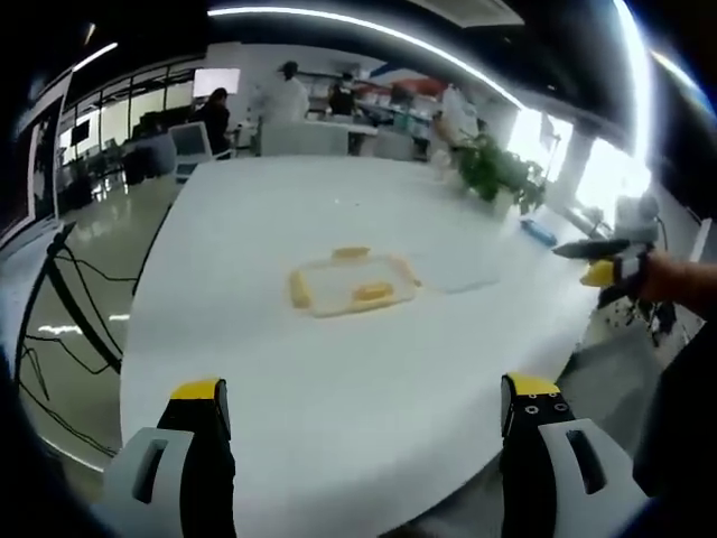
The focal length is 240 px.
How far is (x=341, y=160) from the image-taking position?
3.301 ft

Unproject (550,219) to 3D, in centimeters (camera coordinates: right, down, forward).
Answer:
(120.4, -31.9, 117.0)

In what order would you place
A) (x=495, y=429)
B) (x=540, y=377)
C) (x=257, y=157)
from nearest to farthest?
(x=495, y=429) < (x=540, y=377) < (x=257, y=157)

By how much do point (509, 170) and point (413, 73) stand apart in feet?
15.97

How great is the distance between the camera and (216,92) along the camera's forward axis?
1.40 m

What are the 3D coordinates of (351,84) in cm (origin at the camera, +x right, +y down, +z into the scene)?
(-27.8, -358.3, 360.6)

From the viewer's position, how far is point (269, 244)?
1.336ft

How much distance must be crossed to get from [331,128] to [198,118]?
151.2cm

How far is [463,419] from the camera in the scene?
0.704 feet

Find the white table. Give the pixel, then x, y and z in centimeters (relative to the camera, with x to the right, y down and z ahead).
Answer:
(336, 203), at (-7.5, -16.9, 59.9)

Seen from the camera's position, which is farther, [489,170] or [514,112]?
[514,112]

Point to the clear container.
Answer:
[354,283]

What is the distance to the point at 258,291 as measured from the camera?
31.6cm

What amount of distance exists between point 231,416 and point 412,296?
303mm

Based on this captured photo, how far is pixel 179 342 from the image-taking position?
219 mm

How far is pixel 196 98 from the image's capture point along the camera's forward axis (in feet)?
5.51

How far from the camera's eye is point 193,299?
275mm

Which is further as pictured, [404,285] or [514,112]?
[514,112]

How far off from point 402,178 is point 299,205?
538 millimetres
